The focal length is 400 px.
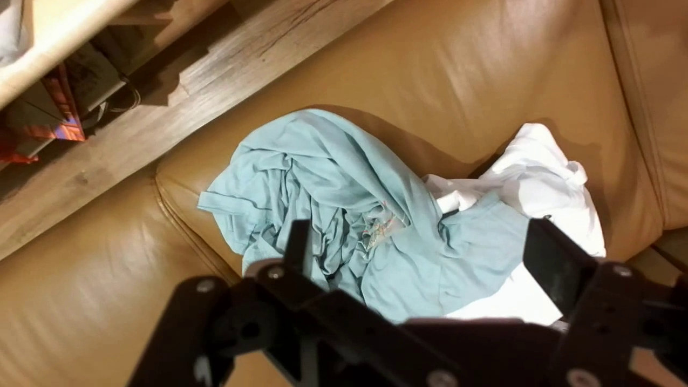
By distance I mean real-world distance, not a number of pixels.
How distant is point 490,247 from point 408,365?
390 millimetres

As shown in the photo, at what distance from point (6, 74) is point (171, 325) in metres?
0.54

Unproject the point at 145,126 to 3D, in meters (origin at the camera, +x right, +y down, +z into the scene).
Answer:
(-0.476, -0.162, 0.955)

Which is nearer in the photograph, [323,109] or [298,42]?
[323,109]

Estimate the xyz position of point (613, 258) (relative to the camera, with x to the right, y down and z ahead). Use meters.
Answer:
(0.382, 0.092, 0.559)

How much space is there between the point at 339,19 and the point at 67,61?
21.06 inches

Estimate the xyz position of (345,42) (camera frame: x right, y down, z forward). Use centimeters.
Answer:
(0.2, -18.6, 48.7)

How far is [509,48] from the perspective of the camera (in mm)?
448

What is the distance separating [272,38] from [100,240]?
561mm

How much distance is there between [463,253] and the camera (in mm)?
432

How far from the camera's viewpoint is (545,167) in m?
0.45

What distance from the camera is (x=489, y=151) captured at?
1.580 ft

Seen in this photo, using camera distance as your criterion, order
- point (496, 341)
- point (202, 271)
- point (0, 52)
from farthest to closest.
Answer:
point (202, 271)
point (0, 52)
point (496, 341)

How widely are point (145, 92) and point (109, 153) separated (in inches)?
7.21

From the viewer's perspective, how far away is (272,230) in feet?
1.58

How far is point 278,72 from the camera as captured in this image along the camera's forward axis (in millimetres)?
915

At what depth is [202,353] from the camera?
0.278ft

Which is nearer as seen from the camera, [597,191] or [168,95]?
[597,191]

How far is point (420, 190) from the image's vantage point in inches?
16.47

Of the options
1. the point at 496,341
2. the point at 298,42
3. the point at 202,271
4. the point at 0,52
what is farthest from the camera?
the point at 298,42

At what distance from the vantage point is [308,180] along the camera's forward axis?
0.46 meters

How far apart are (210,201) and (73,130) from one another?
42.6cm
